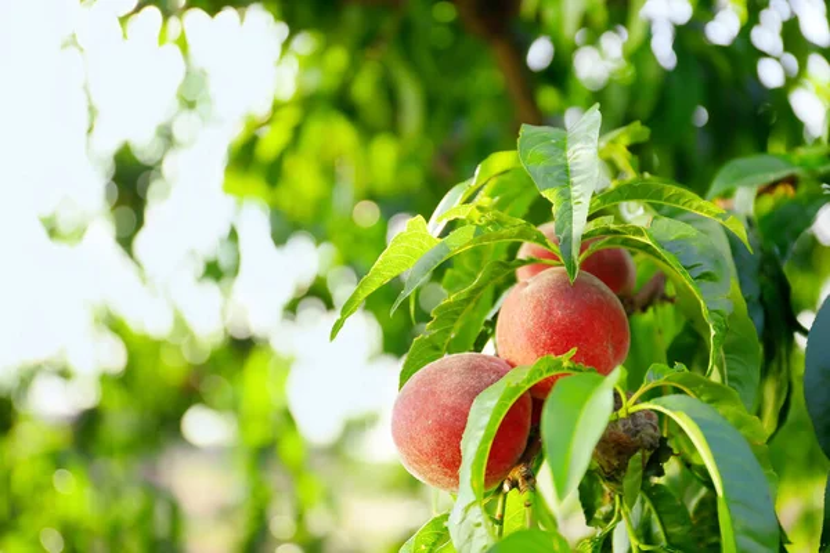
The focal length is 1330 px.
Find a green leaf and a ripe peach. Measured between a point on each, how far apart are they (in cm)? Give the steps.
Green leaf: pixel (736, 324), depth: about 69.2 cm
Ripe peach: pixel (448, 418), depth: about 63.7 cm
Offset in the image plane: about 15.7 cm
Depth offset = 69.2 - 63.7 = 5.5 cm
Distance = sqrt(offset in the image plane^2 + depth offset^2) = sqrt(15.7^2 + 5.5^2) = 16.6 cm
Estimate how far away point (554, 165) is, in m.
0.633
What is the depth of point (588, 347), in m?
0.661
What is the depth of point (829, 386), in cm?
69.0
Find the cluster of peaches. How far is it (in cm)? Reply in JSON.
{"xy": [516, 344], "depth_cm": 67.1}
